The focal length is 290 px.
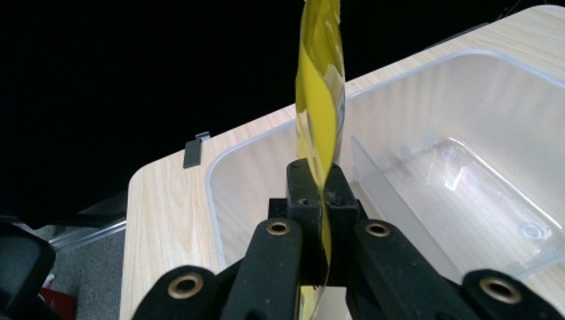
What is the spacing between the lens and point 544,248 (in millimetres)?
206

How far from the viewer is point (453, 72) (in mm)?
236

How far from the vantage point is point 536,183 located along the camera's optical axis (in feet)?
0.733

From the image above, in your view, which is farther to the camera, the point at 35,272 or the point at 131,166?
the point at 131,166

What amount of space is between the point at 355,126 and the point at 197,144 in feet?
0.713

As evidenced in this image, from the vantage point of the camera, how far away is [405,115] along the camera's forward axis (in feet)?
0.830

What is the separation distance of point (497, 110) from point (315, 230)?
0.762 feet

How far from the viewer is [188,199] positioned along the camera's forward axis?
0.321 metres

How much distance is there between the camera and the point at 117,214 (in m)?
1.194

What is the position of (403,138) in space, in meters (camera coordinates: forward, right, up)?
(0.270, 0.113, 0.020)

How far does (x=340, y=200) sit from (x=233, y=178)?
0.160 m

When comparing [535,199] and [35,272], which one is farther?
[35,272]

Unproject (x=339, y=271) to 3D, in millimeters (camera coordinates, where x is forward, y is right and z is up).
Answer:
(77, 15, -30)

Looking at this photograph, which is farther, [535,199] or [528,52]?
[528,52]

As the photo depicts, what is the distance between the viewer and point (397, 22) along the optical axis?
923 millimetres

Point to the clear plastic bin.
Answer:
[467,134]

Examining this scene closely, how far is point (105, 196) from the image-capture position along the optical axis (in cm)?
101.5

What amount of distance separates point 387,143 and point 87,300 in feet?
3.915
